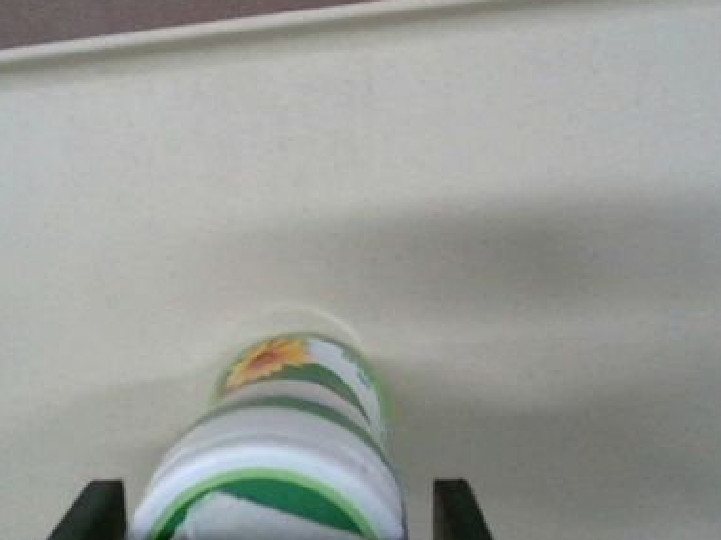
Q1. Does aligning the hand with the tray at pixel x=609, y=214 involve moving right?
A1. yep

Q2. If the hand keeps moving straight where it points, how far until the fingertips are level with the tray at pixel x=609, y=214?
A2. Along the tool axis, the tray at pixel x=609, y=214 sits beyond the tool tip by 5.8 cm.

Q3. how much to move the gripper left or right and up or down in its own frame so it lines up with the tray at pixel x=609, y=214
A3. To line the gripper up with the tray at pixel x=609, y=214 in its own frame, it should move 8.8 cm right and 5.6 cm up.

